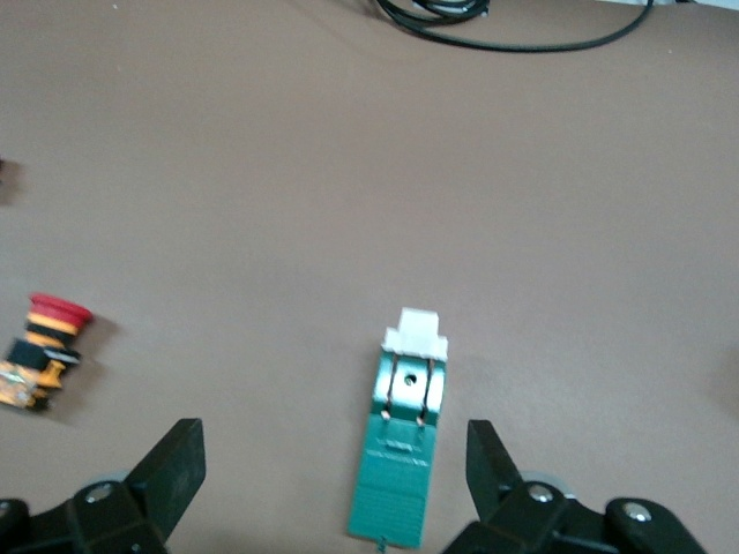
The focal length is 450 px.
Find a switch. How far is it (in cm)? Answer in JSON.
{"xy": [400, 446], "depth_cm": 26.8}
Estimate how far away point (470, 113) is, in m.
0.40
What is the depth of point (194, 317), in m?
0.34
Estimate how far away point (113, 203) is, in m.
0.38
